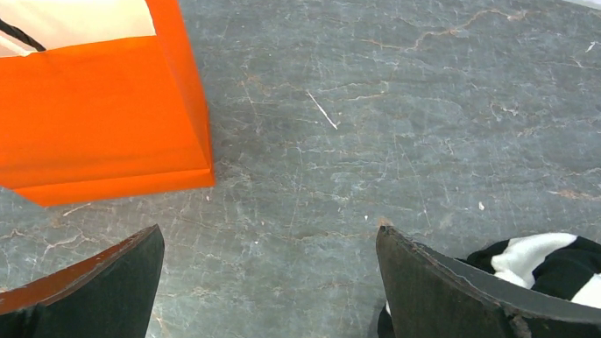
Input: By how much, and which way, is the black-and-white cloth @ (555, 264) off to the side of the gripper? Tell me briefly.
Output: 291 millimetres right, roughly.
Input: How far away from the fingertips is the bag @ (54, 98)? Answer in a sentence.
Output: Distance is 185 millimetres.
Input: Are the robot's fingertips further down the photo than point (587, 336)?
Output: No.
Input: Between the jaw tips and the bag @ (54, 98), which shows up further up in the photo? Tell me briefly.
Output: The bag @ (54, 98) is further up in the photo.
